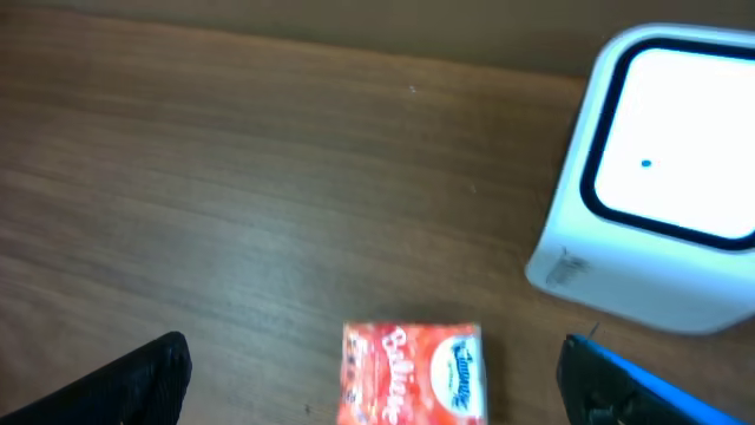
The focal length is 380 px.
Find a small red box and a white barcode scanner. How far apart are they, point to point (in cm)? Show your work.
Small red box: pixel (413, 377), depth: about 18.7 cm
White barcode scanner: pixel (661, 177), depth: about 16.5 cm
Offset across the image: about 14.3 cm
Depth offset = 18.7 - 16.5 = 2.2 cm
Straight-line distance = sqrt(offset across the image^2 + depth offset^2) = sqrt(14.3^2 + 2.2^2) = 14.5 cm
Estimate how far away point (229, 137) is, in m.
0.313
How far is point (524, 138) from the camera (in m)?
0.263
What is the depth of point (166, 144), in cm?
32.2
